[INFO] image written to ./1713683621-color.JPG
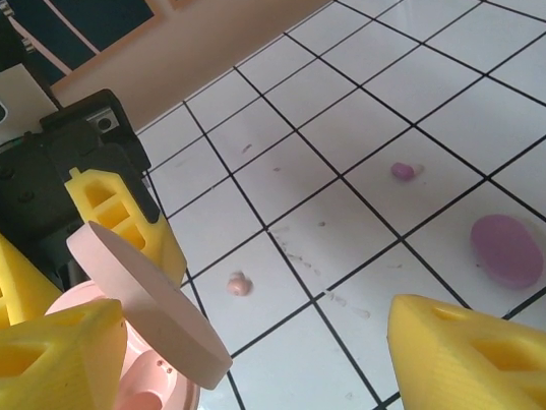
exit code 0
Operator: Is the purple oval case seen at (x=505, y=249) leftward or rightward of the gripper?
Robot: right
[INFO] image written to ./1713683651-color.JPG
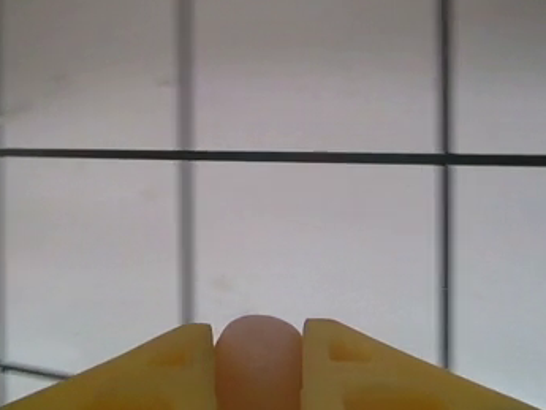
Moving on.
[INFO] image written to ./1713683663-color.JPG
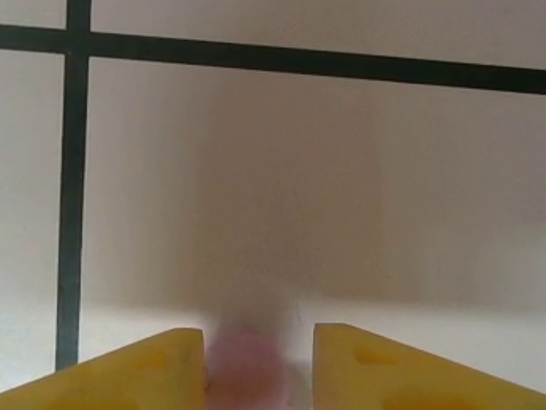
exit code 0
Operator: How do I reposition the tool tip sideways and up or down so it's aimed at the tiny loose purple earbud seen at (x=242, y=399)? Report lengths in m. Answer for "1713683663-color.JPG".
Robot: left: 0.002 metres, down: 0.011 metres
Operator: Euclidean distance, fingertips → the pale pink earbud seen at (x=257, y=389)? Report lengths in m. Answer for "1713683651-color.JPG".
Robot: 0.011 metres
